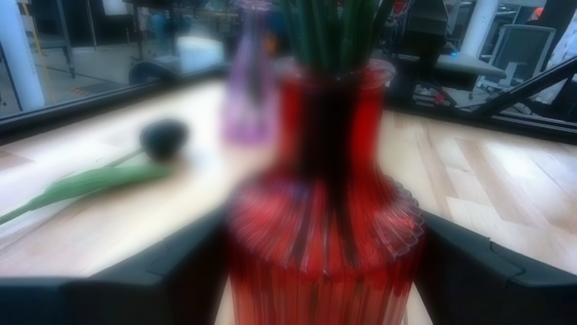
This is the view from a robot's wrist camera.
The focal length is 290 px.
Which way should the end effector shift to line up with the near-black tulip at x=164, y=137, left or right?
left
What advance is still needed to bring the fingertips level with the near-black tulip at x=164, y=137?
16.0 cm
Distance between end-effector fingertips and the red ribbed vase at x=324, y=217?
4.1 cm
